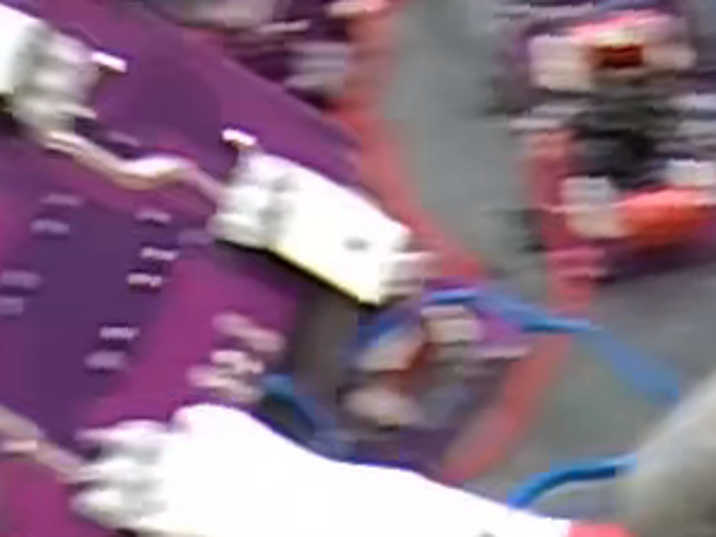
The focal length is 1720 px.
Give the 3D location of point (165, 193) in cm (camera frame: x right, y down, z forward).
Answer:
(-3.1, -1.2, 28.0)

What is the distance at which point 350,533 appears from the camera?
0.816ft

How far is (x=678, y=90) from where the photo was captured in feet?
1.865

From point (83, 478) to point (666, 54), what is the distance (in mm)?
359

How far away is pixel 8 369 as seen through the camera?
26.1cm

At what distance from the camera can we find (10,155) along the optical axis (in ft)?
0.887

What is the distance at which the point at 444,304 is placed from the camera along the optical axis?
1.757 ft

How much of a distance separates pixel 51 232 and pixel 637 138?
33.3cm

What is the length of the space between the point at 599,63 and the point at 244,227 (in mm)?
312

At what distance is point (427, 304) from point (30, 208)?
0.908 feet

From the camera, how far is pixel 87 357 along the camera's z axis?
264mm

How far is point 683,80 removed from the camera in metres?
0.570

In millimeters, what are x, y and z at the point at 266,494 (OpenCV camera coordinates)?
(-14, 34, 254)

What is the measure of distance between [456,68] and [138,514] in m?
0.360

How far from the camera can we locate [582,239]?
22.31 inches

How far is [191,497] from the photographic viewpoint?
0.834 ft

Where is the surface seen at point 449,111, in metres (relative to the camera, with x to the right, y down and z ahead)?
(0.031, -0.054, 0.592)

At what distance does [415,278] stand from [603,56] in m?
0.100
